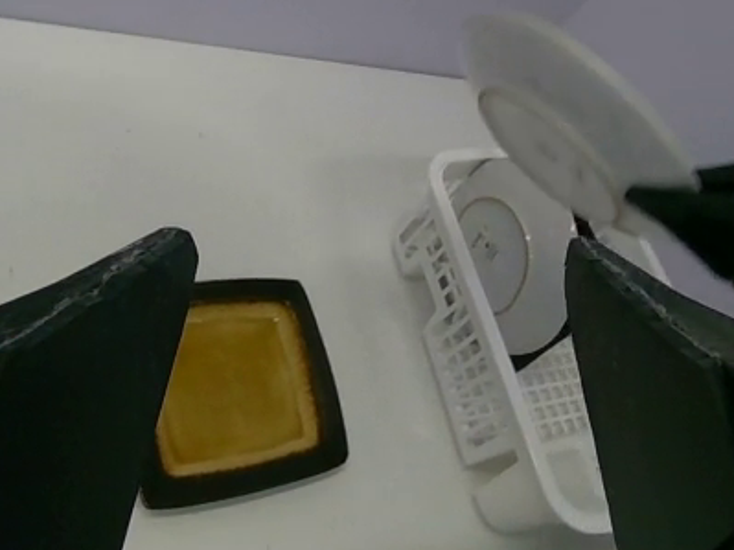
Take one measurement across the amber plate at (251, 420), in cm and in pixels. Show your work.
True size ≈ 19.5 cm
Opposite edges: (213, 282), (249, 493)
Apparent size = √((249 - 213)² + (493 - 282)²) = 214 px
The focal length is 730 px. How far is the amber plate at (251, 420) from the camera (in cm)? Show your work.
Depth = focal length × true size / apparent size = 730 × 19.5 / 214 = 66.5 cm
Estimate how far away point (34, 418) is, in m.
0.087
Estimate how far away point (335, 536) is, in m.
0.647
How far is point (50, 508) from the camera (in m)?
0.092
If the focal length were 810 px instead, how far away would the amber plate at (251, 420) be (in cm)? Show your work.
Depth = focal length × true size / apparent size = 810 × 19.5 / 214 = 73.8 cm
